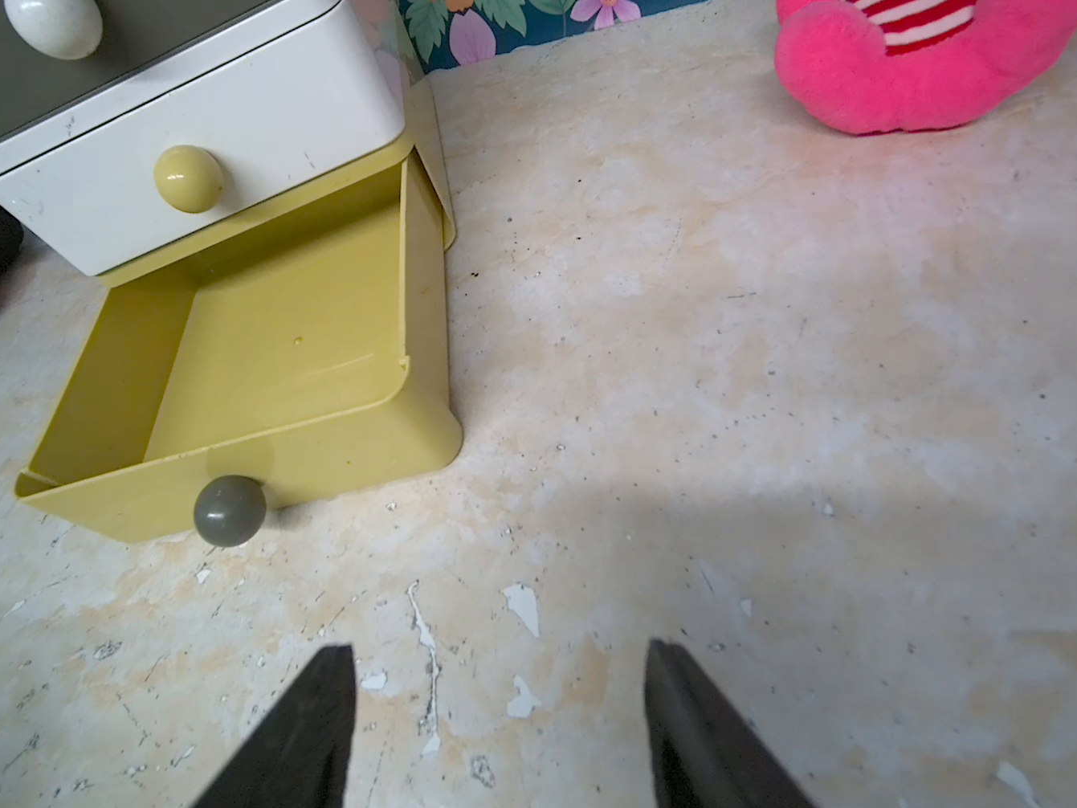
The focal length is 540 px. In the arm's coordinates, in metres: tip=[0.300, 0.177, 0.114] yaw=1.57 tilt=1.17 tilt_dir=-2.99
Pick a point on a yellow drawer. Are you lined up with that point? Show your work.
Yellow drawer: at (263, 364)
Going straight down, the gripper lands at: (598, 745)
Error right in the picture ≈ -0.179 m
Error up in the picture ≈ 0.186 m
Picture right, in the arm's axes = (cos(yaw), sin(yaw)) = (cos(1.57), sin(1.57)) = (0.001, 1.000)
Picture up, in the arm's axes = (-sin(yaw), cos(yaw)) = (-1.000, 0.001)
Move = error right · picture right + error up · picture up = -0.179 · (0.001, 1.000) + 0.186 · (-1.000, 0.001) = (-0.186, -0.179) m
Goal = tip + move = (0.300, 0.177) + (-0.186, -0.179) = (0.114, -0.002) m
Length of the move = √((-0.186)² + (-0.179)²) = 0.258 m
Lined up (within 0.02 m)? 0.258 ≥ 0.02, so no
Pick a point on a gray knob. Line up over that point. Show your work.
Gray knob: at (230, 504)
Going straight down, the gripper lands at: (598, 745)
Error right in the picture ≈ -0.139 m
Error up in the picture ≈ 0.080 m
Picture right, in the arm's axes = (cos(yaw), sin(yaw)) = (cos(1.57), sin(1.57)) = (0.001, 1.000)
Picture up, in the arm's axes = (-sin(yaw), cos(yaw)) = (-1.000, 0.001)
Move = error right · picture right + error up · picture up = -0.139 · (0.001, 1.000) + 0.080 · (-1.000, 0.001) = (-0.080, -0.139) m
Goal = tip + move = (0.300, 0.177) + (-0.080, -0.139) = (0.220, 0.038) m
Length of the move = √((-0.080)² + (-0.139)²) = 0.160 m
Lined up before moving (within 0.02 m)? 0.160 ≥ 0.02, so no
